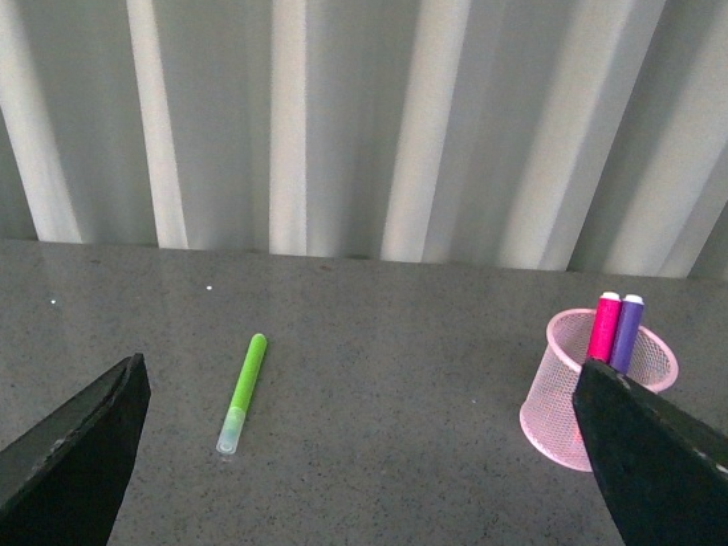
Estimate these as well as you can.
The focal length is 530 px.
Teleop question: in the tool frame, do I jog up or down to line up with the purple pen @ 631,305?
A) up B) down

B)

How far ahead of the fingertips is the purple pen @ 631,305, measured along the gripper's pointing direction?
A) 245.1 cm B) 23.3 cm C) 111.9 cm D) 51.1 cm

B)

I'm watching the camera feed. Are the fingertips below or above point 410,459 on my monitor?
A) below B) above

B)

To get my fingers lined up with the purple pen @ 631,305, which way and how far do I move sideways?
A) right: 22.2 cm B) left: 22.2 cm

A)

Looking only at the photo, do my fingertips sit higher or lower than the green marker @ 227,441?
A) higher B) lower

A)

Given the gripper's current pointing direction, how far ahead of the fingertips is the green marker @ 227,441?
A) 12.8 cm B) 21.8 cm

B)

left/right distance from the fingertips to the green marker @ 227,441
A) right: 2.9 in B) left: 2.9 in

B)

